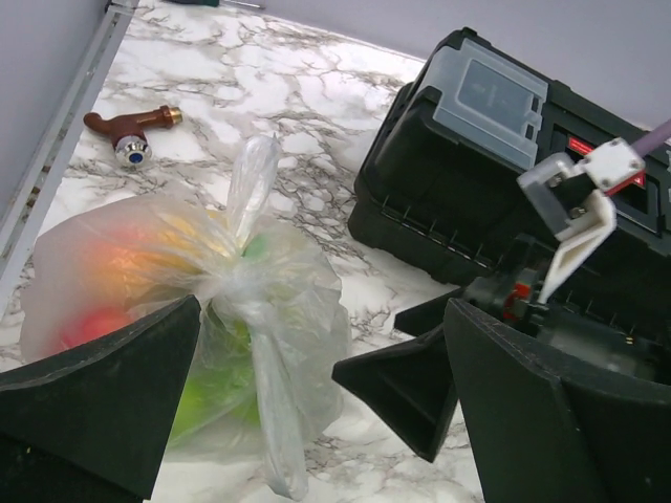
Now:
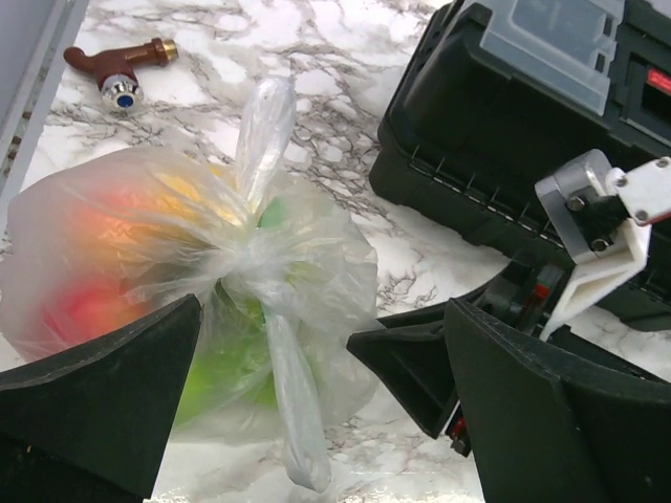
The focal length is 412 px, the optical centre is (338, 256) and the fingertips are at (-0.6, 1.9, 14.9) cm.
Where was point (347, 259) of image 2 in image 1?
[316, 283]
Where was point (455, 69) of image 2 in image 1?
[415, 136]
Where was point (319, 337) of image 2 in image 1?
[297, 355]
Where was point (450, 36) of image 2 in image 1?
[410, 110]
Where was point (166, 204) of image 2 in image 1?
[166, 237]
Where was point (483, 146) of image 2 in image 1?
[441, 196]
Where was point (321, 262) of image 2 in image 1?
[293, 284]
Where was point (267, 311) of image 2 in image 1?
[252, 331]
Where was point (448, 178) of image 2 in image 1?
[413, 223]
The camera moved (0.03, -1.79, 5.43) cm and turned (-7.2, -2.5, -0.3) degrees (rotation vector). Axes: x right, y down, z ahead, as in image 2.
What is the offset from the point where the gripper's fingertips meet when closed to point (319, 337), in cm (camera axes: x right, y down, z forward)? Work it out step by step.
Same point in image 1: (297, 355)
Lens distortion: small
Without the rotation = (297, 355) rotated by (7.2, 2.5, 0.3) degrees = (315, 301)
Shift in y = 301 − 337 = -36 px
Pixels from centre = 301 − 256 = 45 px
Depth = (focal length × move down − pixels from centre × move ahead) / shift = (412 × (-1.79) − 45 × 5.43) / (-36) = (-737.48 − 244.35) / (-36) = -981.83 / (-36) = 27.3 cm
Right of the camera = (x − centre x) × depth / focal length = (319 − 338) × 27.3 / 412 = -1.3 cm
Down from the camera = (y − centre y) × depth / focal length = (337 − 256) × 27.3 / 412 = 5.4 cm
From the fingertips = (right, down, depth) − fingertips = (-1.3, 5.4, 27.3) − (-0.6, 1.9, 14.9) = (-0.7, 3.5, 12.4) cm
Would closing now pinch that exact spot? no
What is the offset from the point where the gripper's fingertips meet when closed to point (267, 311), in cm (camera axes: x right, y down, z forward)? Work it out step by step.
Same point in image 1: (252, 331)
Lens distortion: small
Without the rotation = (252, 331) rotated by (7.2, 2.5, 0.3) degrees = (271, 278)
Shift in y = 278 − 311 = -33 px
Pixels from centre = 278 − 256 = 22 px
Depth = (focal length × move down − pixels from centre × move ahead) / shift = (412 × (-1.79) − 22 × 5.43) / (-33) = (-737.48 − 119.46) / (-33) = -856.94 / (-33) = 26.0 cm
Right of the camera = (x − centre x) × depth / focal length = (267 − 338) × 26.0 / 412 = -4.5 cm
Down from the camera = (y − centre y) × depth / focal length = (311 − 256) × 26.0 / 412 = 3.5 cm
From the fingertips = (right, down, depth) − fingertips = (-4.5, 3.5, 26.0) − (-0.6, 1.9, 14.9) = (-3.9, 1.6, 11.1) cm
Would closing now pinch that exact spot? no
